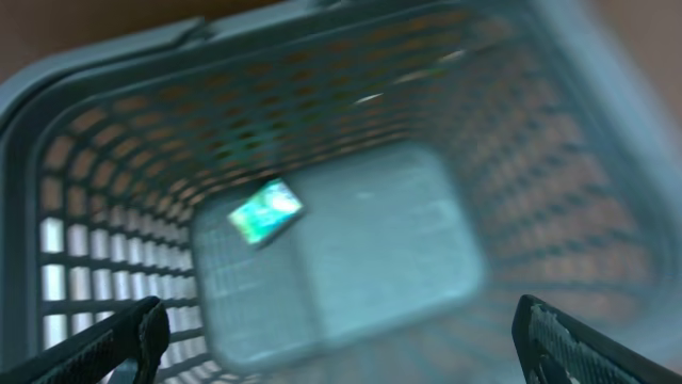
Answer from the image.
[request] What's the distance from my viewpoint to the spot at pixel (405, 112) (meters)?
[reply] 0.410m
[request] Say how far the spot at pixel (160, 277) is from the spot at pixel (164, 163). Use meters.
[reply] 0.119m
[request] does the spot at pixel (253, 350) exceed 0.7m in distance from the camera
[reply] No
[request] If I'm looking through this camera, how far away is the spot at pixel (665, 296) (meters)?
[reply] 0.202m
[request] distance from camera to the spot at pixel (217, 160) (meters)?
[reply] 0.390m
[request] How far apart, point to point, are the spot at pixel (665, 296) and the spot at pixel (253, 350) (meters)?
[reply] 0.385m
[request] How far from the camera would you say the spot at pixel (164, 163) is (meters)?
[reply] 0.359m
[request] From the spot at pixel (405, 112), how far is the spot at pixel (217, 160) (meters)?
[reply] 0.224m
